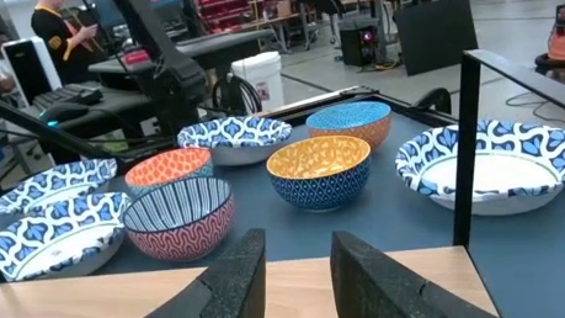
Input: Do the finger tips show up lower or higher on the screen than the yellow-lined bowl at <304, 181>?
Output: Lower.
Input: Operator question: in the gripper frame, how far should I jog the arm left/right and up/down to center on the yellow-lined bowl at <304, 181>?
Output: 3.3cm right, 9.4cm down.
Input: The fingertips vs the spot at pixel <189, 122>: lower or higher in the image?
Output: Lower.
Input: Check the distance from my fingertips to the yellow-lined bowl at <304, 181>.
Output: 30.8cm.
